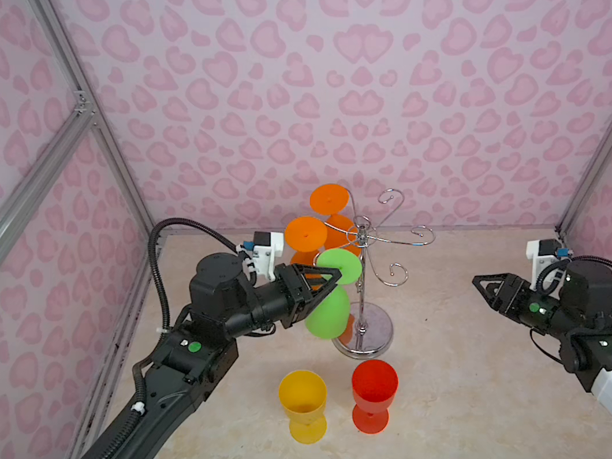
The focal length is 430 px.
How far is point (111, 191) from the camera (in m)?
1.072
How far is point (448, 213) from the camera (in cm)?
123.0
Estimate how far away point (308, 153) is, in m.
1.078
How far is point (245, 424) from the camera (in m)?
0.885
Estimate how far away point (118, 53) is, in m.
0.891
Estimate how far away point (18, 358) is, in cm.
76.8
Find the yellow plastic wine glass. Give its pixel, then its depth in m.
(303, 396), 0.796 m
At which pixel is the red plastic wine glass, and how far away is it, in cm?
(374, 384), 76.4 cm
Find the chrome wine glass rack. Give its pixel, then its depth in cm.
(365, 336), 101.4 cm
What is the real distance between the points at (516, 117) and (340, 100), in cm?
41.4
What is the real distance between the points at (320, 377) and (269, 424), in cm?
19.7
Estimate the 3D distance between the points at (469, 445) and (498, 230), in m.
0.632
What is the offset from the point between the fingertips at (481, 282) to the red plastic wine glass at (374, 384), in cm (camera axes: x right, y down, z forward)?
-19.9, 17.9, -2.8
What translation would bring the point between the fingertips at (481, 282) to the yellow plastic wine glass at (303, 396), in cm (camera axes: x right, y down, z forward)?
-32.7, 21.0, 0.4
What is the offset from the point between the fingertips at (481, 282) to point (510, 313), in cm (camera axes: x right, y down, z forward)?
1.4, 4.7, -9.7
